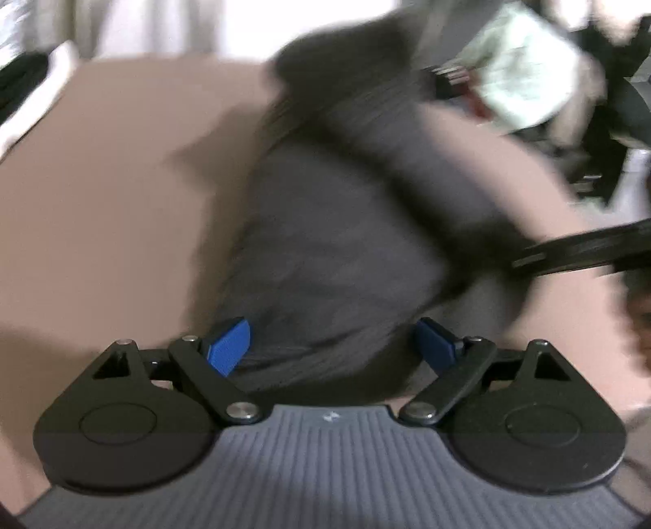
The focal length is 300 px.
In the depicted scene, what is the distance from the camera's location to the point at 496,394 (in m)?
0.064

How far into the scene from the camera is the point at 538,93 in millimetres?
824

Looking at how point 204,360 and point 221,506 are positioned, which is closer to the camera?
point 221,506

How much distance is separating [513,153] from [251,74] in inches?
19.80

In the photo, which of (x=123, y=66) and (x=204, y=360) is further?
(x=123, y=66)

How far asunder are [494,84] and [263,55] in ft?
2.632

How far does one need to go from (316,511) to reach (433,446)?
2.9 centimetres

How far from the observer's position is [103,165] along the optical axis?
194 millimetres

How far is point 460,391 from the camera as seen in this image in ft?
0.232

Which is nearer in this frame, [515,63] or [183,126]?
[183,126]

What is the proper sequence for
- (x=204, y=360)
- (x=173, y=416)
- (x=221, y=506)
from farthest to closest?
(x=204, y=360) > (x=173, y=416) > (x=221, y=506)

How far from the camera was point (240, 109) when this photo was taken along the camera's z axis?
0.302m

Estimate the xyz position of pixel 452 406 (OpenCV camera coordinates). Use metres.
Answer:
(0.032, 0.036, 0.066)

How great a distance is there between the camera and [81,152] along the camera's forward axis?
0.194m

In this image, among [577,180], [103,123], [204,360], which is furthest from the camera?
[577,180]

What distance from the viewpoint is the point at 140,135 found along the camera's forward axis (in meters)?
0.230

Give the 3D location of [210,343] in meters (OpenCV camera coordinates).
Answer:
(-0.044, 0.030, 0.105)

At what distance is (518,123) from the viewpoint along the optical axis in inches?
35.82

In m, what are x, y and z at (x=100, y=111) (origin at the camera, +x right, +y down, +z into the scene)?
(-0.261, -0.175, 0.241)

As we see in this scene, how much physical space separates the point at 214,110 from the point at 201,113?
0.67 inches

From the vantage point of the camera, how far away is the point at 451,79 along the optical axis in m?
0.864

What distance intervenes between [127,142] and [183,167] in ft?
0.249

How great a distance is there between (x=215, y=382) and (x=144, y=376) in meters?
0.022
